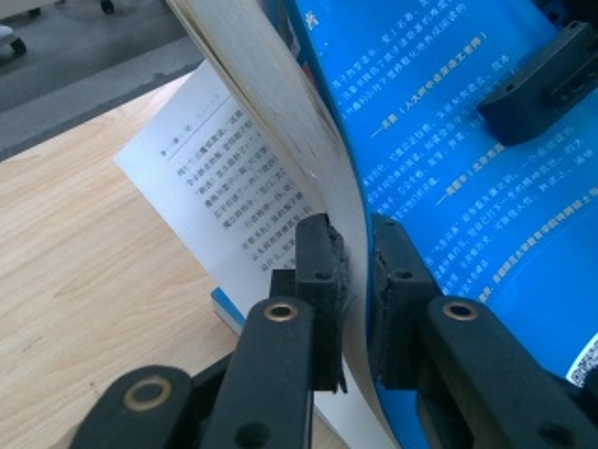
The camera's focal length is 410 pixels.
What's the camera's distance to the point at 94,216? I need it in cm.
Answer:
35.9
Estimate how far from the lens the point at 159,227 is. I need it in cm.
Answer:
35.1
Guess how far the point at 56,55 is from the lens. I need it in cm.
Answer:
165.4
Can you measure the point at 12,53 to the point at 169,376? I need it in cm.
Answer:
209.8
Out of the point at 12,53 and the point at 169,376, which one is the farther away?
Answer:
point at 12,53
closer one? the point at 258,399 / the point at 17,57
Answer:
point at 258,399
